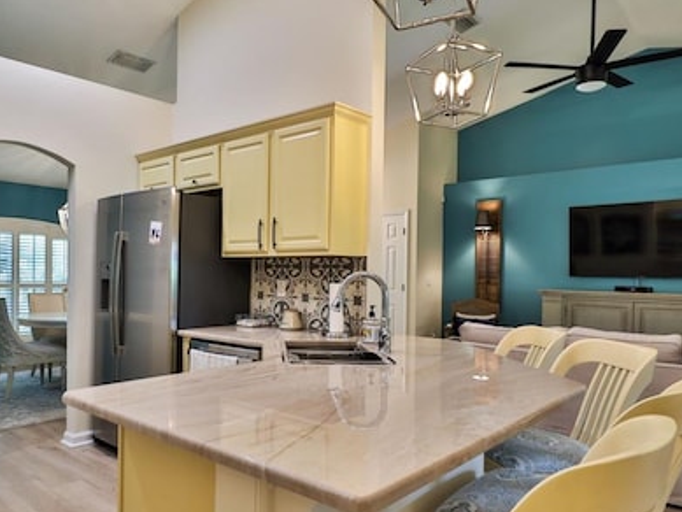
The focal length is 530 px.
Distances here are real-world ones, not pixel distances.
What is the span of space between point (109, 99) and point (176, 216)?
136 centimetres

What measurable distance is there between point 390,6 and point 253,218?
1965 millimetres

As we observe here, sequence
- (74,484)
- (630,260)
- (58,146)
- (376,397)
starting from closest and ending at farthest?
(376,397) → (74,484) → (58,146) → (630,260)

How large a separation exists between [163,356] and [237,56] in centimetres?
231

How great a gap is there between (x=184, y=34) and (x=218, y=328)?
2647mm

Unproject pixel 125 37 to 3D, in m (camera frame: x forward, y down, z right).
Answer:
(4.49, -1.92, -1.91)

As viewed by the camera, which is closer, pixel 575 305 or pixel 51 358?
pixel 51 358

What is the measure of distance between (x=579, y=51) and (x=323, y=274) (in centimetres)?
500

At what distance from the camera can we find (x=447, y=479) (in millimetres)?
1779

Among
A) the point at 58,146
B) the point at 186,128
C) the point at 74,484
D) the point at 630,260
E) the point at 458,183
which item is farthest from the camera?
the point at 458,183

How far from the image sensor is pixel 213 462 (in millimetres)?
1011

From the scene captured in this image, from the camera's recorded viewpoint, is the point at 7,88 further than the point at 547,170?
No

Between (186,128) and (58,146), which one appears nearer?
(58,146)

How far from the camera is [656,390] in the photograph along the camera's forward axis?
10.5 feet

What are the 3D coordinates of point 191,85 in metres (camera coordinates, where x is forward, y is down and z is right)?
(4.32, -1.42, -1.26)

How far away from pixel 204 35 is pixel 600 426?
3.90 meters

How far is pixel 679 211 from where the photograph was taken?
6832 mm

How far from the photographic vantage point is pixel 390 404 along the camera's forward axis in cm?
132

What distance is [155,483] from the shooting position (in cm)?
123

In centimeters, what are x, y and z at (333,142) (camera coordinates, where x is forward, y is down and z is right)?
(308, -65, -6)

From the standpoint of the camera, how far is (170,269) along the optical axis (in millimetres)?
3267

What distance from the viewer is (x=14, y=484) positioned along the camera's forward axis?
9.26 ft

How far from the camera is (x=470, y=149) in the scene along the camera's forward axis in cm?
869
